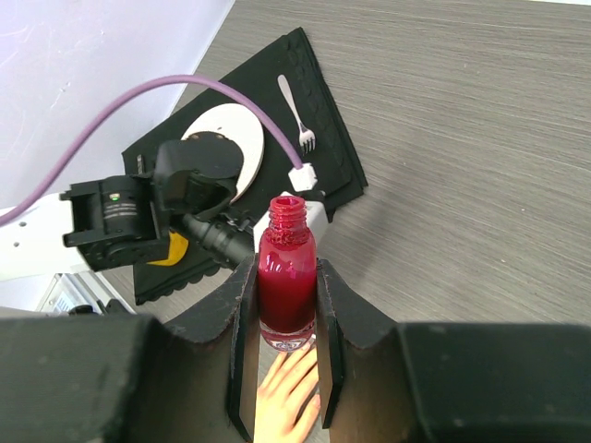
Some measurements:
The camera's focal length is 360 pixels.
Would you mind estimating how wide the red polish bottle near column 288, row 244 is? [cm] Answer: Something like 1.9 centimeters.
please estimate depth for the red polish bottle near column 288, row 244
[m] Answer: The depth is 0.116 meters.
